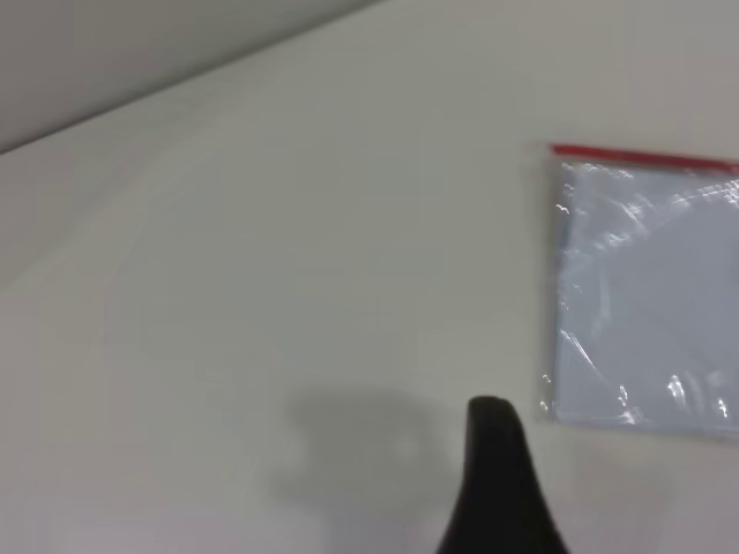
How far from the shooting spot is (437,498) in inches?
23.15

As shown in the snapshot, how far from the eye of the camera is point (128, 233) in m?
0.63

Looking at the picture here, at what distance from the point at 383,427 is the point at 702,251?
12.33 inches

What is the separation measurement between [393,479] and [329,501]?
2.19 inches

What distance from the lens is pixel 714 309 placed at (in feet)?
1.98

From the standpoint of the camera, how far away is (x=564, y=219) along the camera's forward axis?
0.62m

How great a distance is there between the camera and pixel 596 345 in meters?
0.60

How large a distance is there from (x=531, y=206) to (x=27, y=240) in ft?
1.47

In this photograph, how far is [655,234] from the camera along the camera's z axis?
61.8 cm

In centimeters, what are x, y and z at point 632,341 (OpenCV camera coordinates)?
(21.5, 4.7, 60.2)

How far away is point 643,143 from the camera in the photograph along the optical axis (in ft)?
2.08

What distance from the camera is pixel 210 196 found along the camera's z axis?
0.64 metres

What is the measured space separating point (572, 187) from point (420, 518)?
31.3 centimetres

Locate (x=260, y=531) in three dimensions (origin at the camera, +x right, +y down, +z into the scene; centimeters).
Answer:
(-9.6, 20.3, 58.7)

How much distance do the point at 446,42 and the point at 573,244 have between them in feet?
0.72

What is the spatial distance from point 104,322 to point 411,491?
0.991 ft

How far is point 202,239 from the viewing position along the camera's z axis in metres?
0.63

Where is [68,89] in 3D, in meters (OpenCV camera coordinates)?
(-0.255, -0.163, 0.592)
